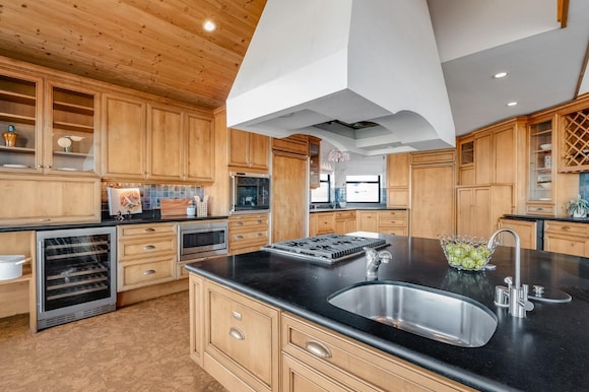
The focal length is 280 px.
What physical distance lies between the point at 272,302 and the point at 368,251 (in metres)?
0.54

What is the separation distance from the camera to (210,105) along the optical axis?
12.8ft

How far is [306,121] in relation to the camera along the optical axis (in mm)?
1708

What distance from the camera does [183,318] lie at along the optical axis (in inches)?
105

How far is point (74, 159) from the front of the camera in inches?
110

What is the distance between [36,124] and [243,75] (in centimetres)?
231

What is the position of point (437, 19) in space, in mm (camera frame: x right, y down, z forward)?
(1210, -1500, 2483)

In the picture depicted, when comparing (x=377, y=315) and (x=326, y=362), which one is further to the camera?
(x=377, y=315)

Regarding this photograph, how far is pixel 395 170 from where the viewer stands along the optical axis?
5998 millimetres

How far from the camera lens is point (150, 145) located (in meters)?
3.27

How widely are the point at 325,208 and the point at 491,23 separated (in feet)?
12.1

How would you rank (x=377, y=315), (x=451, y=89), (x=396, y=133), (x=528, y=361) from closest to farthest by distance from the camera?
(x=528, y=361) → (x=377, y=315) → (x=396, y=133) → (x=451, y=89)

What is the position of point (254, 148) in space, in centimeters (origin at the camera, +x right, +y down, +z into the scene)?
(-57, -65, 392)

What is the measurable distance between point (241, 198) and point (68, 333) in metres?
2.20

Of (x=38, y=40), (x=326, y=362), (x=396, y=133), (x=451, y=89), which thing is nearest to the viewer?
(x=326, y=362)

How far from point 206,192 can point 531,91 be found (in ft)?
13.5

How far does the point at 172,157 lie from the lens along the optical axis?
3.47 metres

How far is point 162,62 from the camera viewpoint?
2.95 m

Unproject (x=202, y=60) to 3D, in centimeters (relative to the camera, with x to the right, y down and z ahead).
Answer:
(-100, -146, 304)

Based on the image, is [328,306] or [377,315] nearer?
[328,306]

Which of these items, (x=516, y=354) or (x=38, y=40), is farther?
(x=38, y=40)

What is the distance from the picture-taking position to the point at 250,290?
1.13 meters

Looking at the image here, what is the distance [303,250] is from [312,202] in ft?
13.5
